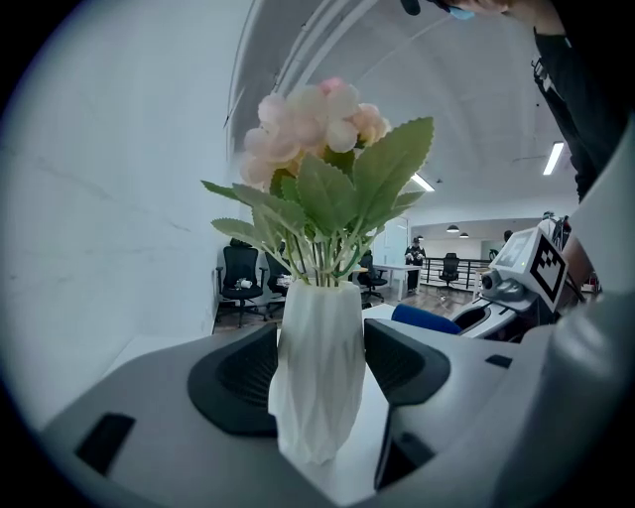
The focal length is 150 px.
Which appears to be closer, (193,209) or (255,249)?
(193,209)

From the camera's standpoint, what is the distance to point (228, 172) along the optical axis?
203.5cm

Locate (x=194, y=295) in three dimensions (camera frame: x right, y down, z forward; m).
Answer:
(-0.870, 0.305, 0.853)

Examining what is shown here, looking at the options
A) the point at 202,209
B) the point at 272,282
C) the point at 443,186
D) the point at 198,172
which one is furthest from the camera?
the point at 443,186

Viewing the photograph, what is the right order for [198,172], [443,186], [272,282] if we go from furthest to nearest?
1. [443,186]
2. [272,282]
3. [198,172]

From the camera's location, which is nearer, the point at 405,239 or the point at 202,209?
the point at 202,209

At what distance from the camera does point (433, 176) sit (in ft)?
12.803

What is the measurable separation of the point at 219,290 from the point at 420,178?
4447 millimetres

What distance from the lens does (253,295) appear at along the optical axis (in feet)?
5.776

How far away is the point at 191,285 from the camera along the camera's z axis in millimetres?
795

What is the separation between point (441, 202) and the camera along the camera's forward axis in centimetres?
432.1

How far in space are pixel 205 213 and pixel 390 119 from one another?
139.83 inches

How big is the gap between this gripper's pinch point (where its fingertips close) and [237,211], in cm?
261.5

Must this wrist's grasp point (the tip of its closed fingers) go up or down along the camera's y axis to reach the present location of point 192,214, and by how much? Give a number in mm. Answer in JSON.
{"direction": "up", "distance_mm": 282}

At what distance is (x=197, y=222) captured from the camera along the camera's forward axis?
88.0 cm

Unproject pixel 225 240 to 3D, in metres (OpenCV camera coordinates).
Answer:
(-1.489, -0.179, 2.162)

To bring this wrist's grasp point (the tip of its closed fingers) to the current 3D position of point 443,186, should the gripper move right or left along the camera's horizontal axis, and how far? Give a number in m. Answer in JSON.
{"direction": "right", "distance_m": 4.238}

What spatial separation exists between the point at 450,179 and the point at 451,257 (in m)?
2.618

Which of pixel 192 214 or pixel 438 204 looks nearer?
pixel 192 214

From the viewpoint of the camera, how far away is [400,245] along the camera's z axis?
185.07 inches

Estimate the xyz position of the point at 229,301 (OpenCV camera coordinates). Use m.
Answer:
(-1.469, 0.812, 2.186)

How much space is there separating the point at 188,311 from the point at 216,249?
1.475 meters

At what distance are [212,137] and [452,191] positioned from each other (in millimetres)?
6351

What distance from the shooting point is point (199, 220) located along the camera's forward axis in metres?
0.927

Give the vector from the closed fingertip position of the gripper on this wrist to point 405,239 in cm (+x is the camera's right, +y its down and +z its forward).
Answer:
(303.9, -48.6, 477.7)

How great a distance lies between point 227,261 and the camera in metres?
2.005

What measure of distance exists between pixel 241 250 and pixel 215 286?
653 millimetres
